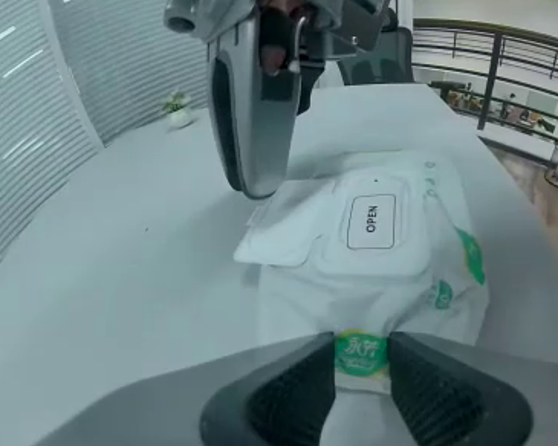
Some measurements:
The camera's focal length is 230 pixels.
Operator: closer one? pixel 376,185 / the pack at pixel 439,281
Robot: pack at pixel 439,281
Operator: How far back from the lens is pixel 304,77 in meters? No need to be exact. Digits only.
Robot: 0.18
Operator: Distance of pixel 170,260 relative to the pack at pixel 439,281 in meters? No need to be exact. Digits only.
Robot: 0.23
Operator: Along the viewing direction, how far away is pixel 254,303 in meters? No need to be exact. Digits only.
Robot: 0.17
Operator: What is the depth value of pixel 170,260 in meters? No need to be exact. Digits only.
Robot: 0.24
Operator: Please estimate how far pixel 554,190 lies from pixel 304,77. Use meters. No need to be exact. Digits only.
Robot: 1.98
